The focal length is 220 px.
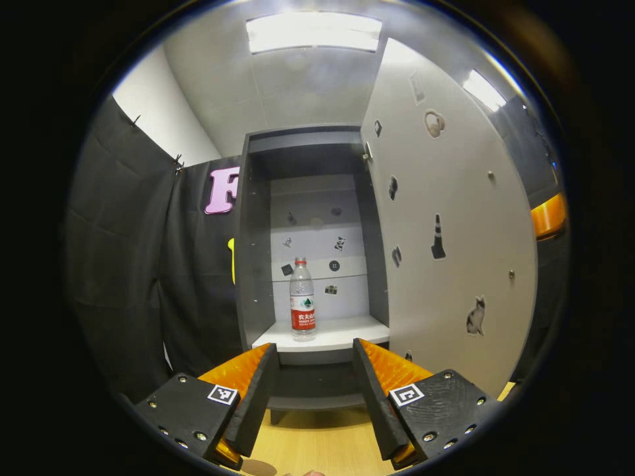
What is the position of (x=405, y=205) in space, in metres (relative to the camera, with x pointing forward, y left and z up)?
(0.343, -0.155, 0.066)

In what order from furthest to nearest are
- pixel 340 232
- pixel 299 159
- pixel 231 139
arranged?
pixel 231 139 → pixel 340 232 → pixel 299 159

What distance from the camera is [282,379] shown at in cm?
51.8

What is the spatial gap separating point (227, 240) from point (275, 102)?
7.090 ft

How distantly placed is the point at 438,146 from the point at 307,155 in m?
0.44

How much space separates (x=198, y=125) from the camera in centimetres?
213.9

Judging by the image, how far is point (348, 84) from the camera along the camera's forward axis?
5.800ft

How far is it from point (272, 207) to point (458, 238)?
0.68 metres

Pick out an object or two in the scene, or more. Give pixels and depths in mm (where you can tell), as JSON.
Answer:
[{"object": "bench", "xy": [323, 446]}, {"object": "cabinet door", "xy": [454, 231], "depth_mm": 214}, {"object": "open cabinet", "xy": [253, 252], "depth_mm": 538}, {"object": "pale shelf", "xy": [330, 334], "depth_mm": 479}]

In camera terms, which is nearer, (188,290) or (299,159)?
(299,159)

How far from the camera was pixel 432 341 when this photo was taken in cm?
24.1

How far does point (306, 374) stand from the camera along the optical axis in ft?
1.82

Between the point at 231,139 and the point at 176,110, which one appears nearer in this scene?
the point at 176,110

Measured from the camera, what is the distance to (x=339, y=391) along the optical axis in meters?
0.42

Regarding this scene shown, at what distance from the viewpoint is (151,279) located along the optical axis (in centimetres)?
86.7

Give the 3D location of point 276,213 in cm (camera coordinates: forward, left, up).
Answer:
(77.4, 15.2, 10.6)

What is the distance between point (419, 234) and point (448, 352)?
20.6 centimetres

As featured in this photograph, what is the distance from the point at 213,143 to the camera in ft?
8.46
